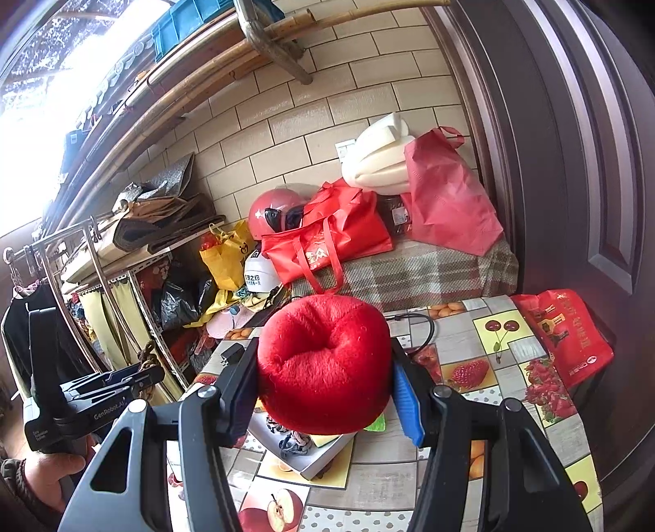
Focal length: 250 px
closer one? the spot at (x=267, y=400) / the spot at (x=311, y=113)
It looks like the spot at (x=267, y=400) is nearer.
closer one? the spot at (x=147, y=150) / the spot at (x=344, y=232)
It looks like the spot at (x=344, y=232) is nearer.
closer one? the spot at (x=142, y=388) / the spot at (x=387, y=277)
It looks like the spot at (x=142, y=388) is nearer.
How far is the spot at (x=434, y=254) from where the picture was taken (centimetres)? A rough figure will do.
Roughly 66 cm from the viewpoint.
